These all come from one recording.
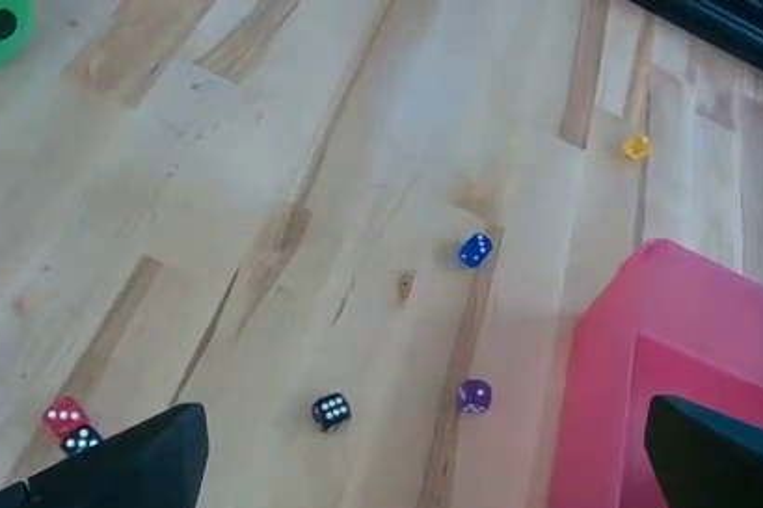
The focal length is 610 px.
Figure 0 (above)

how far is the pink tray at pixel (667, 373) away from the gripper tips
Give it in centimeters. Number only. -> 29.6
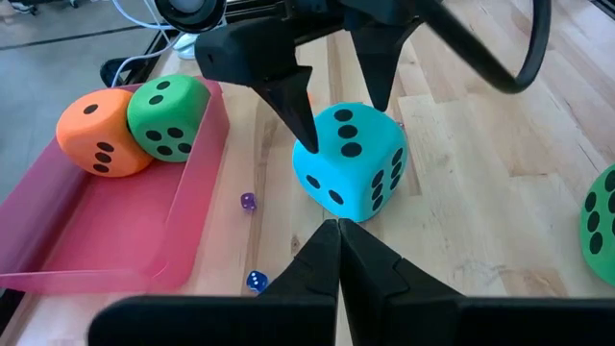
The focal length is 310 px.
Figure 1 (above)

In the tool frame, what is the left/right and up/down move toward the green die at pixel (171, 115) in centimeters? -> left 16.2 / up 0.2
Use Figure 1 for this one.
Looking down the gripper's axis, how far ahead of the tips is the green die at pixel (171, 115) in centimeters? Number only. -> 24.2
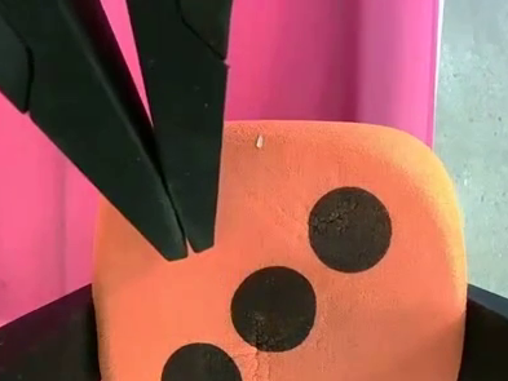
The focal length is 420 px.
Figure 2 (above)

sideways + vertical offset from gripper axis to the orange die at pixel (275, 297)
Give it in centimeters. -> left 0.4 / up 1.4
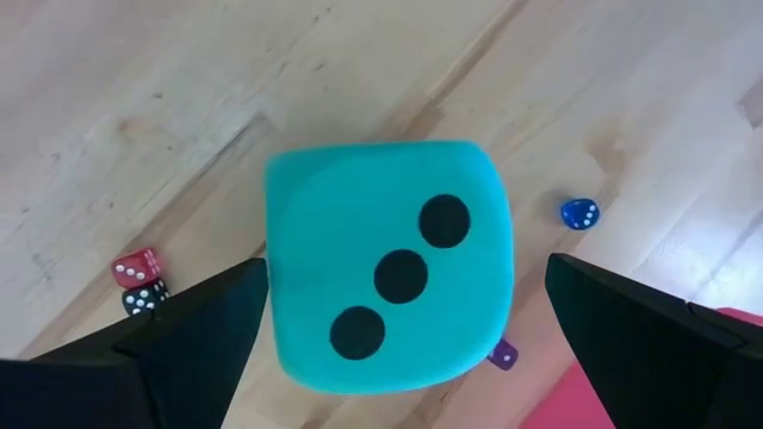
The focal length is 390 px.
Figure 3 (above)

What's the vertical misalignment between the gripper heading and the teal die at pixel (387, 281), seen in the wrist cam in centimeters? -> down 0.4
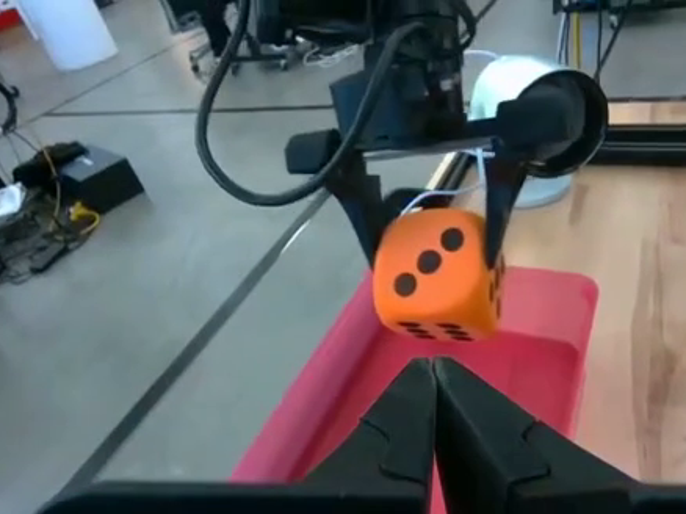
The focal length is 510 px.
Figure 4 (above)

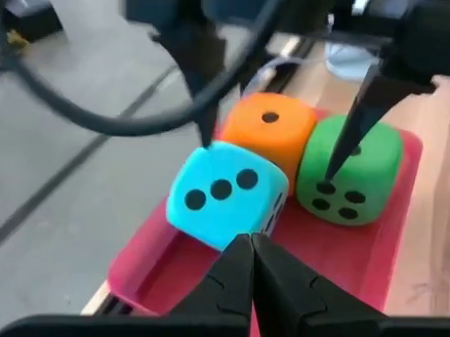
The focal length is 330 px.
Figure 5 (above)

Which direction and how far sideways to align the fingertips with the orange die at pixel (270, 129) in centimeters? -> right 3.4
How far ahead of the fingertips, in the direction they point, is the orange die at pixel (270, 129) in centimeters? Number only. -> 21.0
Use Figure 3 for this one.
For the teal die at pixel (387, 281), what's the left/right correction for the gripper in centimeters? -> left 0.8
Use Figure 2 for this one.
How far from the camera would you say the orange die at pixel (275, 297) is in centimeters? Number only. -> 8.4
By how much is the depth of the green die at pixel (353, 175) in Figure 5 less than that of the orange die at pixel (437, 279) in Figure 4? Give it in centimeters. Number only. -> 5.6
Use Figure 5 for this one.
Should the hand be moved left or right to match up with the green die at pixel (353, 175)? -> right
